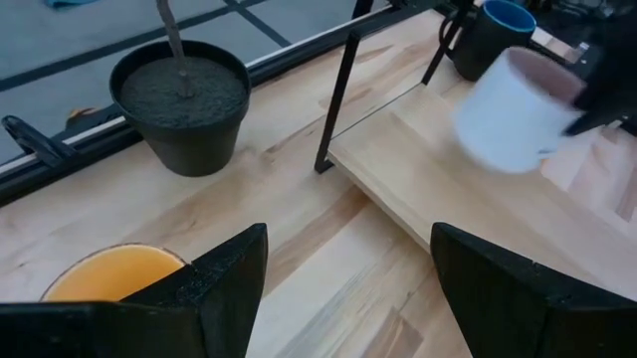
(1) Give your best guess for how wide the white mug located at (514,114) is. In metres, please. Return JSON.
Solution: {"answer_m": 0.090}
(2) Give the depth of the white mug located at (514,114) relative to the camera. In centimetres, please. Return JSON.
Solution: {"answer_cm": 27.6}
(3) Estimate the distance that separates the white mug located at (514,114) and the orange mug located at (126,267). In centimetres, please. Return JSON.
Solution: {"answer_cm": 32.3}
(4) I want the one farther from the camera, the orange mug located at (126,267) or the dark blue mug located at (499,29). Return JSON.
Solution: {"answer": "dark blue mug"}
